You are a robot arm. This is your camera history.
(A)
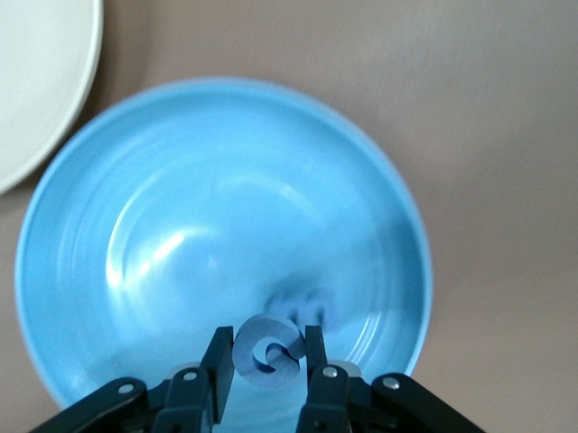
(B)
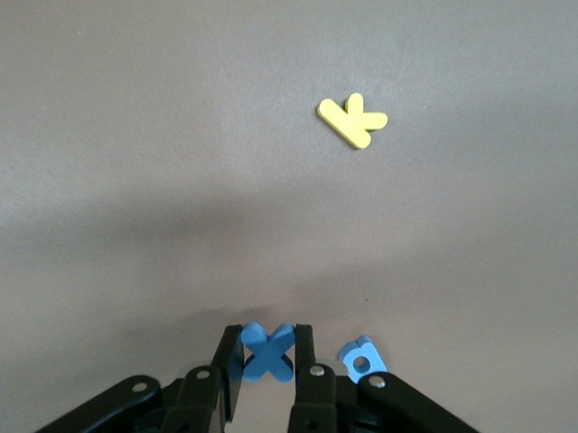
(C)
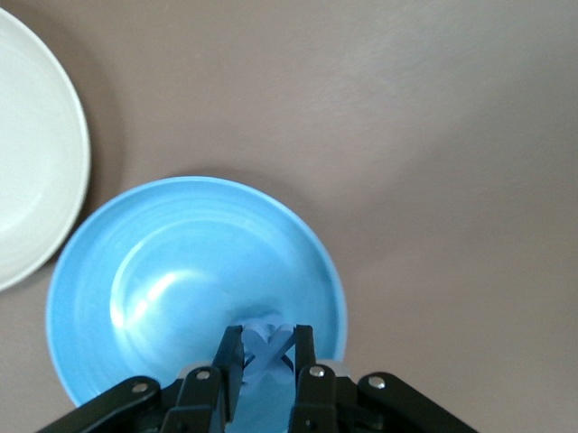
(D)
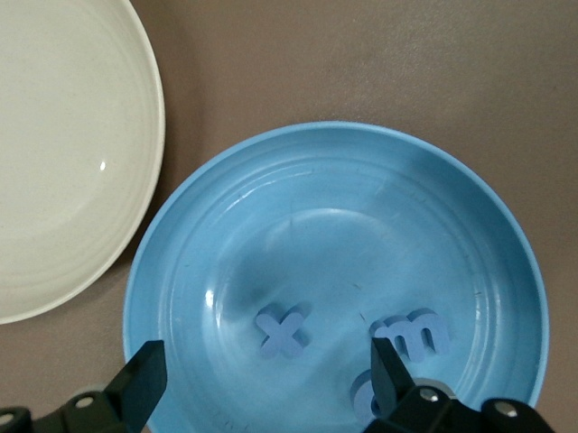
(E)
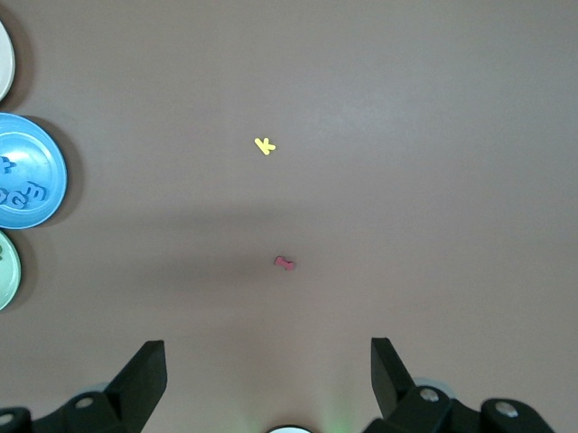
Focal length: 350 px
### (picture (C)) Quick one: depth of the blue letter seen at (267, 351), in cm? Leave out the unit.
15.6

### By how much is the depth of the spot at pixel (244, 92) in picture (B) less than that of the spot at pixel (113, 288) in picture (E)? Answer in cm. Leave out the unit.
47.1

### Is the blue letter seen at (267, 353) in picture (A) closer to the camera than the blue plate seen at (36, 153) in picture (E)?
Yes.

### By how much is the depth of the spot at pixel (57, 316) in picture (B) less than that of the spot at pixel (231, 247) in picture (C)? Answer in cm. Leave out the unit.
5.9

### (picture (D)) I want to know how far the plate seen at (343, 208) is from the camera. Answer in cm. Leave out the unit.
18.0

